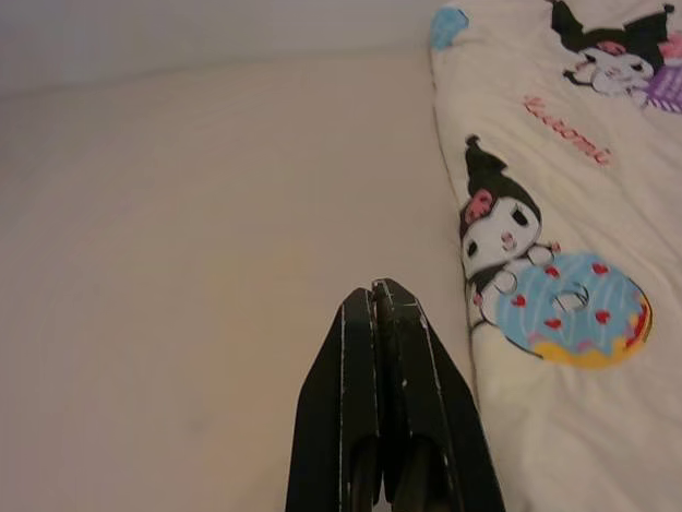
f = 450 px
What's the camera's distance to the point at (594, 480)?
=> roughly 30.7 cm
i need the depth for the point at (647, 455)
=> roughly 32.7 cm
I'd like to know how much farther the point at (56, 127) is than the point at (598, 56) from where the camera is.
=> roughly 19.9 cm
Depth-wise, the point at (576, 415) or the point at (353, 325): which comes first?
=> the point at (353, 325)
does the point at (235, 127) sit further than 120 cm away from the lens
True or false?
=> false
How far are the point at (594, 480) and the point at (598, 56) from each other?
=> roughly 61.0 cm
